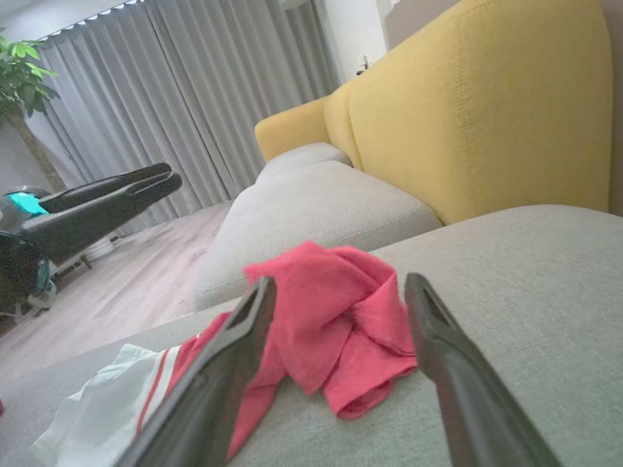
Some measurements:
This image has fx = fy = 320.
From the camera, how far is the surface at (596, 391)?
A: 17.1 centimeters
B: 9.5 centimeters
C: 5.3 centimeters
A

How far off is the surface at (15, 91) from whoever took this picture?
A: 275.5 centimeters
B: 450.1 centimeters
A

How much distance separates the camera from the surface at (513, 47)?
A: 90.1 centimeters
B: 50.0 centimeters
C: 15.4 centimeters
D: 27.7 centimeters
B

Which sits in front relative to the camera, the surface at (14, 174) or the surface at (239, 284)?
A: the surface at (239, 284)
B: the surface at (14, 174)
A

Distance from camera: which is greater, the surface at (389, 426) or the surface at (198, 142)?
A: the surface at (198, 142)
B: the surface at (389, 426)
A

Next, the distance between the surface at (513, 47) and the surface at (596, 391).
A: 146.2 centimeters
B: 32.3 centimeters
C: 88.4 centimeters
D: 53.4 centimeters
D

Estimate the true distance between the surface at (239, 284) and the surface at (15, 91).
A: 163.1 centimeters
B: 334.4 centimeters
B

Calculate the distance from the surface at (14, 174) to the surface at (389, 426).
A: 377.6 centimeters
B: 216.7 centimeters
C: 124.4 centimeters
A

